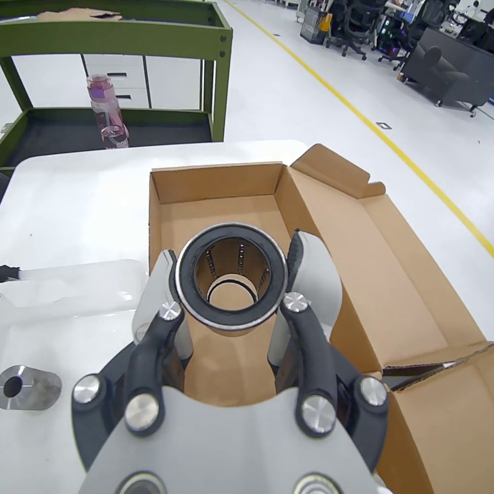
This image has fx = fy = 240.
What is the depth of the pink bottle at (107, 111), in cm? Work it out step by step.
Physical size ≈ 7.4 cm
Edges: (95, 116), (119, 108)
Size in the image = √((119 - 95)² + (116 - 108)²) = 25 px
Depth = focal length · physical size / size in the image = 240 · 7.4 / 25 = 71.0 cm
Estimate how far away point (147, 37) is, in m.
0.425
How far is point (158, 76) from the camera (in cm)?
155.2
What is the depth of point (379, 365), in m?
0.223
